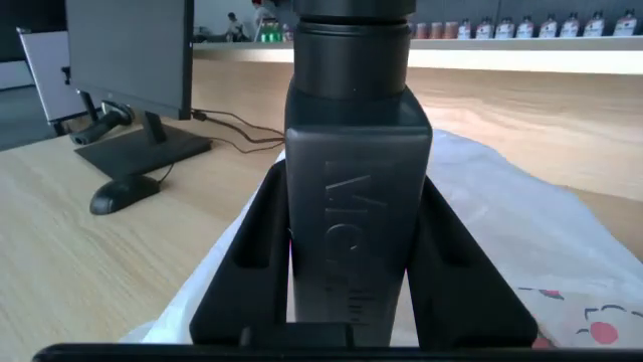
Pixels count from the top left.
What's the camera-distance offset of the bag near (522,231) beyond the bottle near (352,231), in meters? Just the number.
0.067
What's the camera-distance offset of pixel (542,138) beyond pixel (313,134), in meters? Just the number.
0.340
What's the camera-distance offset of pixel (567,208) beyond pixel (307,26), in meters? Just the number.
0.074
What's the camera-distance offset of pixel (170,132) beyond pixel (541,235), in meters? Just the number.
0.531
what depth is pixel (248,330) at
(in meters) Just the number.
0.062
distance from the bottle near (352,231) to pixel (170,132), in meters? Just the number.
0.687
